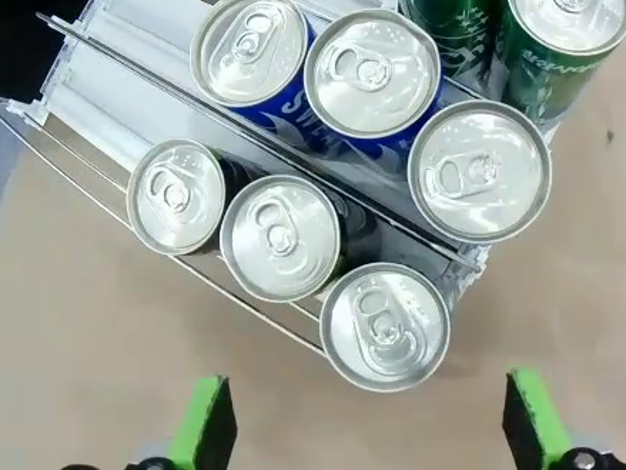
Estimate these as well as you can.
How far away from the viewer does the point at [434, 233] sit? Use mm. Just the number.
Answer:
306
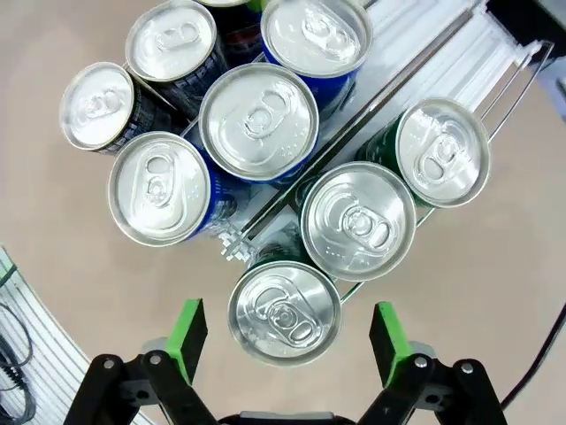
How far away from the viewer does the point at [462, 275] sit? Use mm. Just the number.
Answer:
276
